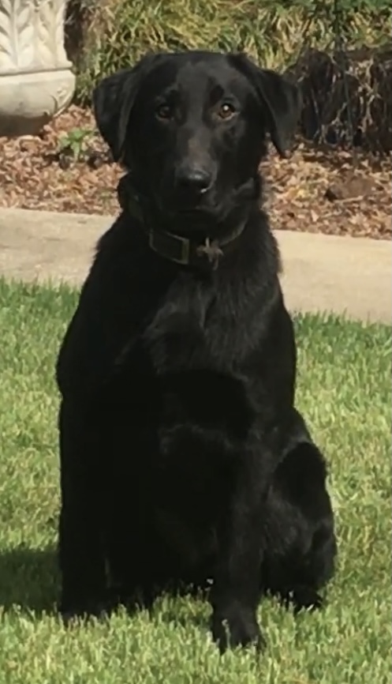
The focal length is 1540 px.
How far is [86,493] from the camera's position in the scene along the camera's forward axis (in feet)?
12.1

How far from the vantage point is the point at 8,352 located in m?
6.27

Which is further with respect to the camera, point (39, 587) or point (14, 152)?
point (14, 152)

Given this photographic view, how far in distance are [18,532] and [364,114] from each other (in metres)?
6.73

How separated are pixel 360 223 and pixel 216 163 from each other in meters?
5.65

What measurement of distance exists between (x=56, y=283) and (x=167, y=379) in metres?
4.02

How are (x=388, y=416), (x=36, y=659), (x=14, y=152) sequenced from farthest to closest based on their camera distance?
(x=14, y=152)
(x=388, y=416)
(x=36, y=659)

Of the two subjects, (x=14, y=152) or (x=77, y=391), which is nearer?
(x=77, y=391)

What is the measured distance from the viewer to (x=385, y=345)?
21.5 feet

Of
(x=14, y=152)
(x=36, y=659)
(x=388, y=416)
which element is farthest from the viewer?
(x=14, y=152)

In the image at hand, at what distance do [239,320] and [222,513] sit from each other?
1.56 feet

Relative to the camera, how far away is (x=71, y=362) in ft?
11.9

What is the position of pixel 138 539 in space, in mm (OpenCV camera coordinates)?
(-145, 498, 3869)

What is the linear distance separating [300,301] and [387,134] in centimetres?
357

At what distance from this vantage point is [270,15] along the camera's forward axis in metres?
11.4

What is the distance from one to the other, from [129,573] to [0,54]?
7.59 metres

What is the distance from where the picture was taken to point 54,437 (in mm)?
5289

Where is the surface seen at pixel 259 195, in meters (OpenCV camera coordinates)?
(0.16, -0.36, 3.75)

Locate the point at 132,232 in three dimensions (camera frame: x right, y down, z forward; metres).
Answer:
(-0.15, -0.26, 3.70)

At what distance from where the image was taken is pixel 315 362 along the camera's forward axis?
6.34m

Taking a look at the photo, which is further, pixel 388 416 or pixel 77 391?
pixel 388 416

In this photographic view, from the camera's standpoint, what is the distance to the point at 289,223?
904 cm

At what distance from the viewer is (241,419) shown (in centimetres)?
358
